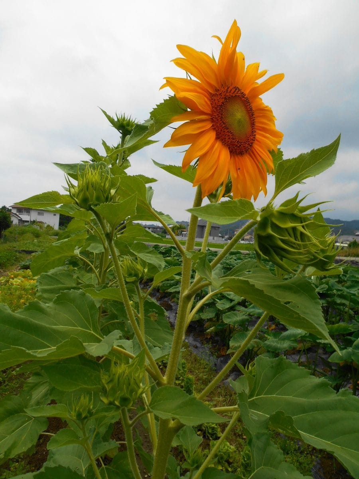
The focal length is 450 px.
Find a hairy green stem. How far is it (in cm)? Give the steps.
Location: (182, 297)
Edges: (170, 384), (199, 186)
Span in the image = √((199 - 170)² + (384 - 186)²) = 200 px
Real span ≈ 30.4 cm
Distance = focal length × real span / span in the image = 450 × 30.4 / 200 = 68.4 cm
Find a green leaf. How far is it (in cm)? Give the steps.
Location: (282, 299)
Edges: (230, 272), (335, 345)
Span in the image = √((335 - 230)² + (345 - 272)²) = 128 px
Real span ≈ 15.9 cm
Distance = focal length × real span / span in the image = 450 × 15.9 / 128 = 55.9 cm
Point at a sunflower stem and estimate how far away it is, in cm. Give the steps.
Location: (233, 357)
Edges: (201, 399), (269, 313)
Span in the image = √((269 - 201)² + (399 - 313)²) = 110 px
Real span ≈ 16.8 cm
Distance = focal length × real span / span in the image = 450 × 16.8 / 110 = 68.7 cm
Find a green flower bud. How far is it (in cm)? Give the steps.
Location: (294, 236)
Edges: (259, 222), (335, 253)
Span in the image = √((335 - 259)² + (253 - 222)²) = 82 px
Real span ≈ 10.4 cm
Distance = focal length × real span / span in the image = 450 × 10.4 / 82 = 57.1 cm
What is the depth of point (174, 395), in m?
0.596
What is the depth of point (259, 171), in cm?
71.5
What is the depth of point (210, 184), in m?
0.648
